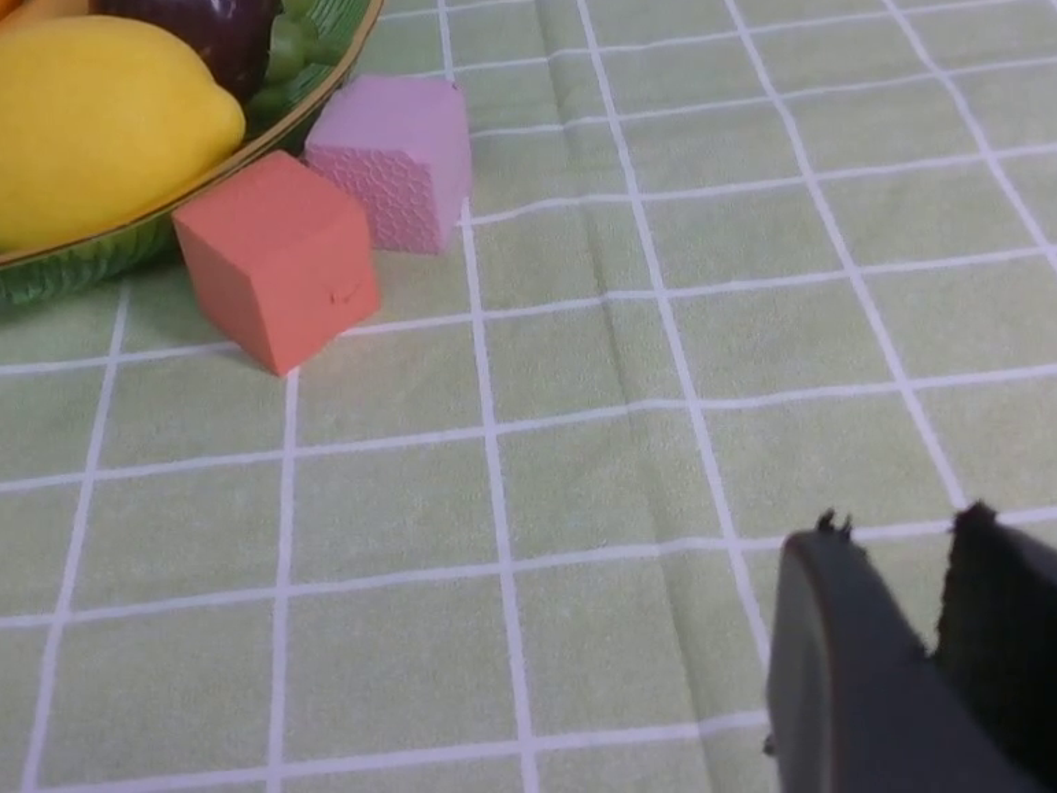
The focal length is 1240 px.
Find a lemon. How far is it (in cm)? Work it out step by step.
Pixel: (78, 118)
Edges: (41, 23), (100, 233)
Size in the image = √((100 - 41)² + (233 - 23)²) = 218 px
Real size ≈ 5.4 cm
Depth = focal length · real size / size in the image = 1240 · 5.4 / 218 = 30.7 cm
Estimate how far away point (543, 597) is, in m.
0.26
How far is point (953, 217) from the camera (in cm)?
32.6
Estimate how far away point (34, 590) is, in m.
0.28
